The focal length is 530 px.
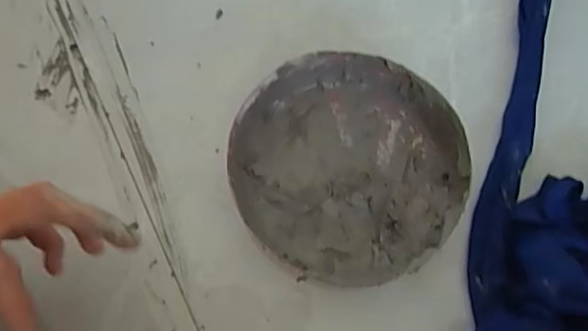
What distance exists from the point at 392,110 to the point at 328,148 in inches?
2.39

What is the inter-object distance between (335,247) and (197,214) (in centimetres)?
10.9

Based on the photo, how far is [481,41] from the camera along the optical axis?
0.452m

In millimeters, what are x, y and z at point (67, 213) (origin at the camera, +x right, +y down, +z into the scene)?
(-124, 26, 291)

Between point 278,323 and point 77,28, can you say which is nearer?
point 278,323

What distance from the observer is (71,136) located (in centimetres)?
42.6

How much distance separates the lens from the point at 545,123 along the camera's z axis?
1.403 feet

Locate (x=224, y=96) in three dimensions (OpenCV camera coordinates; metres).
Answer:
(-0.057, -0.056, 0.434)

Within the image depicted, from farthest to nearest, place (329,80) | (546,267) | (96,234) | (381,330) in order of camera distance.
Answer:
(329,80), (381,330), (546,267), (96,234)

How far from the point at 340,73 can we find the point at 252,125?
0.268 ft

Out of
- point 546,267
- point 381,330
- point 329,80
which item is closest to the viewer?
point 546,267

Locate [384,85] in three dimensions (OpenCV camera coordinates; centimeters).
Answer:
(7.3, -6.4, 42.7)

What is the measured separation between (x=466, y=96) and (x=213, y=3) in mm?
229

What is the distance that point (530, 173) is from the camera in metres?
0.424

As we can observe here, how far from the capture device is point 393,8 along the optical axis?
464 mm

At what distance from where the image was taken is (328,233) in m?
0.398

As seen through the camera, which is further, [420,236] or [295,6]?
[295,6]

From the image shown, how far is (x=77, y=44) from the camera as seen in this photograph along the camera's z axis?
44.6 cm

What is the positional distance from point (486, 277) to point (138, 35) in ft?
1.108

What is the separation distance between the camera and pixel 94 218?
0.293m

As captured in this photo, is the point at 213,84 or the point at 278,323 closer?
the point at 278,323

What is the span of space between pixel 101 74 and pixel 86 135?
0.054 meters

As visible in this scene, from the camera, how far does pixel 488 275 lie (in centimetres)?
38.5
